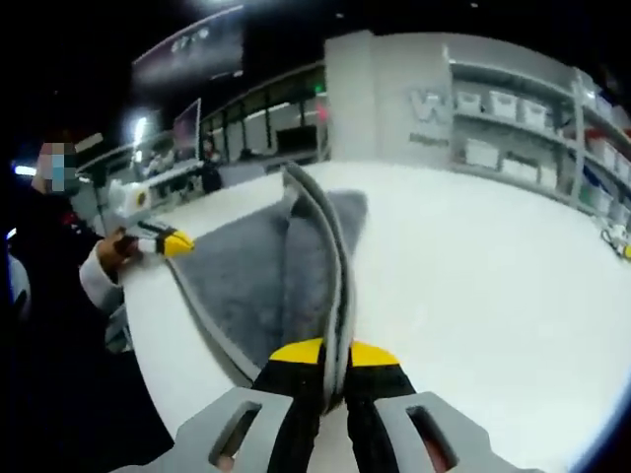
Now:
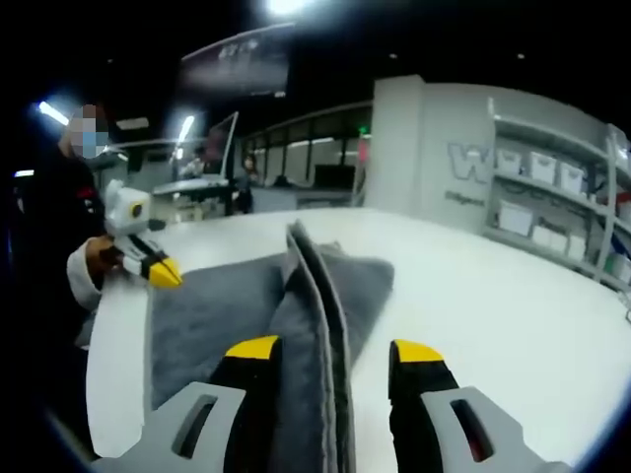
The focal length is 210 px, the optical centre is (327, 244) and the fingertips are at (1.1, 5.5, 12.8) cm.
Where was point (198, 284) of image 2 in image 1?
[209, 243]
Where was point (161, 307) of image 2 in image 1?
[186, 266]
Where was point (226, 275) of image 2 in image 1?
[230, 230]
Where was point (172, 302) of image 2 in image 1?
[193, 260]
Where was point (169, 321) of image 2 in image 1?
[197, 273]
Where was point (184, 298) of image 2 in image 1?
[202, 255]
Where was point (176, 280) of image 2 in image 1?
[189, 245]
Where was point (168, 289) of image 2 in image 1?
[184, 254]
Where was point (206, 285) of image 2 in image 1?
[217, 242]
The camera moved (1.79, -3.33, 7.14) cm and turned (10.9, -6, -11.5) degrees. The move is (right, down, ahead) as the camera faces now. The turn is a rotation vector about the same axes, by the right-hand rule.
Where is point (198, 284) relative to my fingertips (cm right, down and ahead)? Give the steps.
In image 1: (209, 243)
Lens distortion: too large to triangulate
Estimated depth ~ 24.7 cm
Right of the camera ~ -17.9 cm
Down from the camera ~ 5.6 cm
From the fingertips = (right, down, depth) - fingertips = (-17.9, 5.6, 24.7) - (1.1, 5.5, 12.8) = (-19.0, 0.1, 11.9) cm
If I closed now, would that point be between the fingertips? no
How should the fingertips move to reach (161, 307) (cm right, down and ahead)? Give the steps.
In image 1: (186, 266)
Lens distortion: too large to triangulate
Estimated depth ~ 18.3 cm
Right of the camera ~ -19.9 cm
Down from the camera ~ 7.6 cm
From the fingertips = (right, down, depth) - fingertips = (-19.9, 7.6, 18.3) - (1.1, 5.5, 12.8) = (-21.0, 2.1, 5.5) cm
If I closed now, would that point be between the fingertips? no
